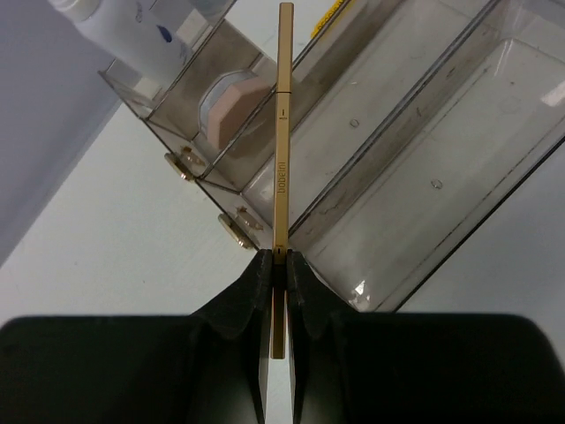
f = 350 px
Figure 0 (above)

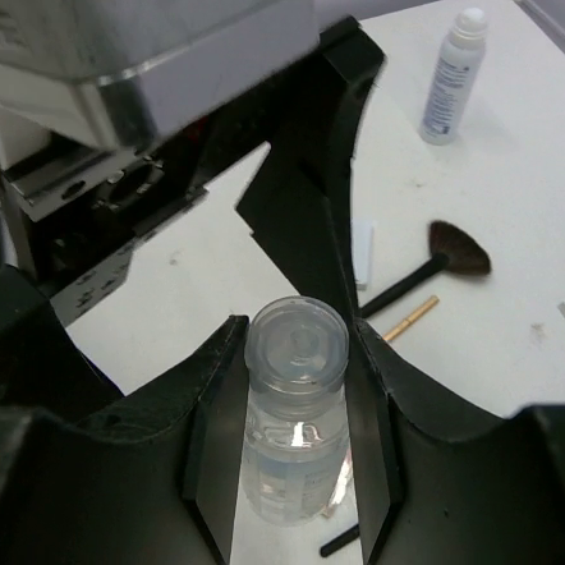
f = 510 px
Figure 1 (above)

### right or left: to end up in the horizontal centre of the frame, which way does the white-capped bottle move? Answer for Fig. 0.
right

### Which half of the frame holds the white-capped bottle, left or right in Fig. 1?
right

